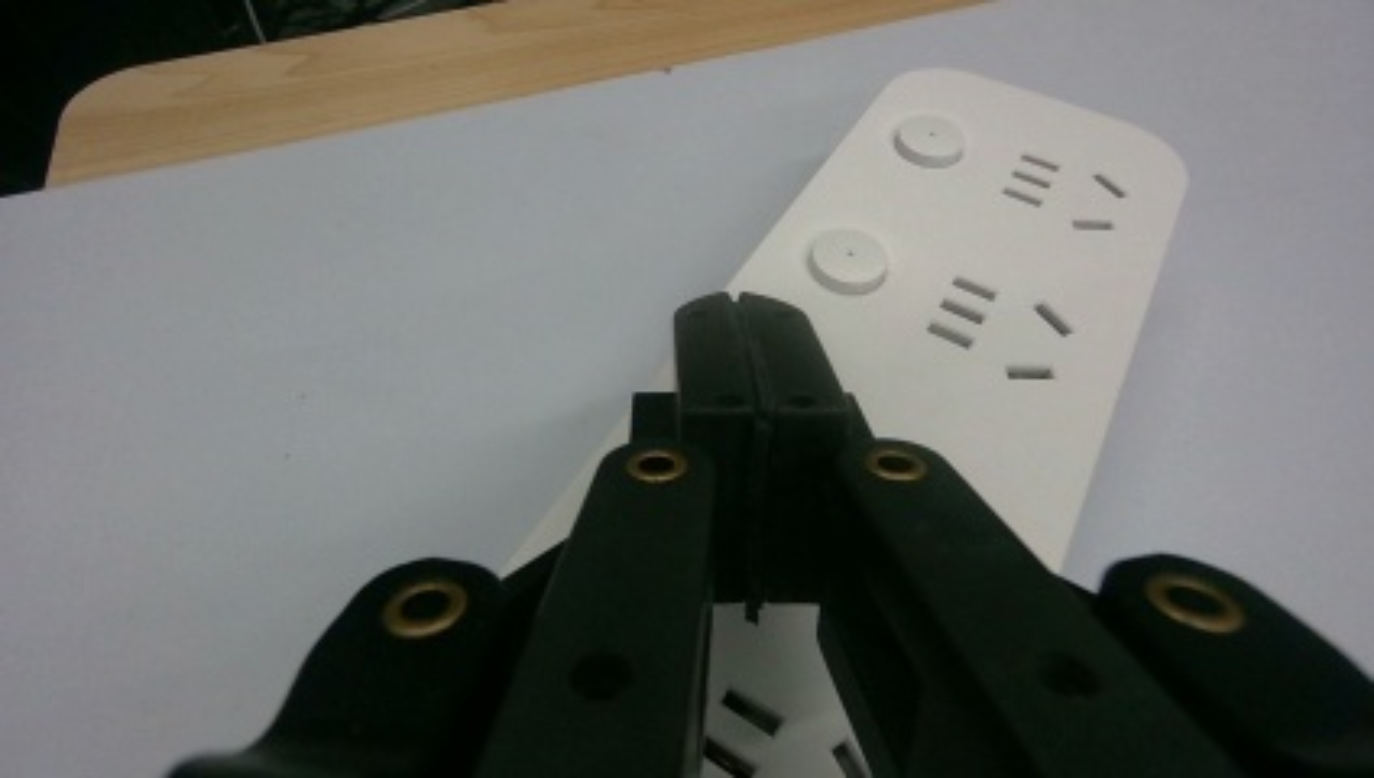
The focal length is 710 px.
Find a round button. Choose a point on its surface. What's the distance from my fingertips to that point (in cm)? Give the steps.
Where the fingertips would meet: pixel (718, 358), depth: about 10.8 cm
Round button: pixel (847, 260), depth: about 12.9 cm
Forward = object depth - fingertip depth = 12.9 - 10.8 = 2.1 cm
Right of the fingertips: about 2.5 cm
Down from the fingertips: about -1.9 cm
Total distance = sqrt(forward^2 + right^2 + down^2) = sqrt(2.1^2 + 2.5^2 + (-1.9)^2) = 3.8 cm
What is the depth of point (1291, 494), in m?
0.14
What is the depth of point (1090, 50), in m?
0.23
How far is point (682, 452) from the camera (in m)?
0.08
